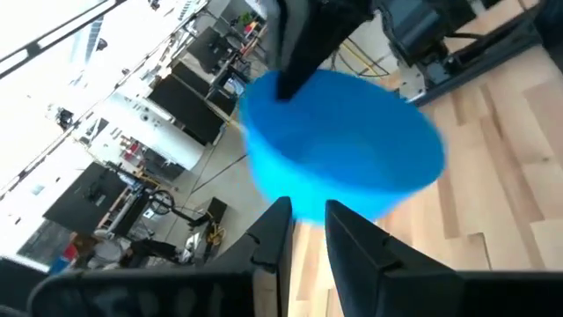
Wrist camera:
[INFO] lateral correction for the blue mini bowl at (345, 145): right
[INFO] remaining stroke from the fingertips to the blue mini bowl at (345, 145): 11 centimeters
